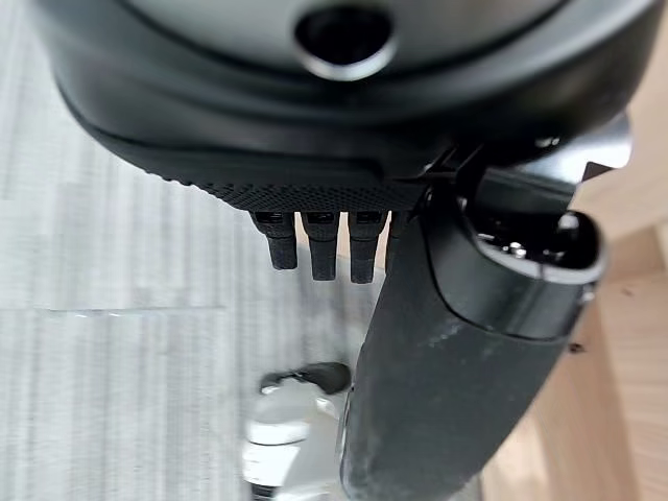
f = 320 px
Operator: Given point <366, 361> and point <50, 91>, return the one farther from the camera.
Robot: point <50, 91>
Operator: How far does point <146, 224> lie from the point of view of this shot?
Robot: 63.4 centimetres
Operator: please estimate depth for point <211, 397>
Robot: 59.5 centimetres
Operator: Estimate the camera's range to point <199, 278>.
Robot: 63.3 centimetres
